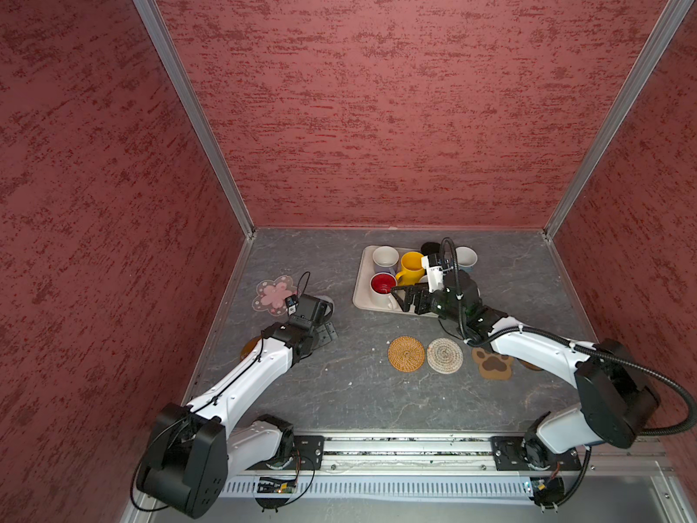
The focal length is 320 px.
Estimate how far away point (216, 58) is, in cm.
81.0
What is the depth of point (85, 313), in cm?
59.2
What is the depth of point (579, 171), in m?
1.044
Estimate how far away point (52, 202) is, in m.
0.534
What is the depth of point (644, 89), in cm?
82.8
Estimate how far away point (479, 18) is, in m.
0.728
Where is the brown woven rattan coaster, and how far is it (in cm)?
(406, 354), 91.8 cm
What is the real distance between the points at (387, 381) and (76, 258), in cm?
72.4
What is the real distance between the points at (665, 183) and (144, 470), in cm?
114.8
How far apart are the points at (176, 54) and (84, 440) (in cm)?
88.4
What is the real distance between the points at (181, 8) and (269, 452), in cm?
99.9
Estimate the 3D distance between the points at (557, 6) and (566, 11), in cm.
2.6
